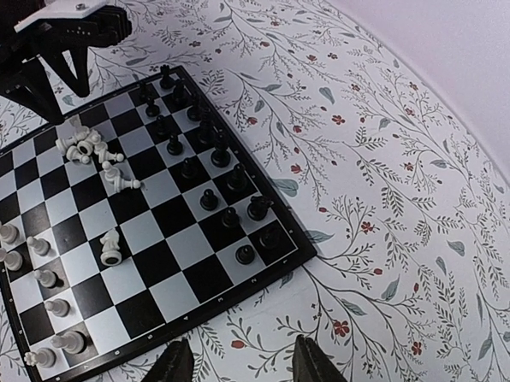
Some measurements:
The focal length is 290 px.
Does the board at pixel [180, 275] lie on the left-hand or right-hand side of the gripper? Left, I think.
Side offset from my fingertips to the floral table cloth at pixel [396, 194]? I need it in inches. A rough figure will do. Estimate: 7 in to the right.
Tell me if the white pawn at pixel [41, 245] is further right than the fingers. no
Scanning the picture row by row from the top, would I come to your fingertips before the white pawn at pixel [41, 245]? No.
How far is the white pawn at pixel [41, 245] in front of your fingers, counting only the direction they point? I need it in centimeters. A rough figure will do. 12 cm along the approach axis.
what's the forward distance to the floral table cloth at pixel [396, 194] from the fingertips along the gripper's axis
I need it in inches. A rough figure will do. 8 in more.
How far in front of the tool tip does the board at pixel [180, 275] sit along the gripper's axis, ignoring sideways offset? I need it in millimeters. Looks like 121 mm.
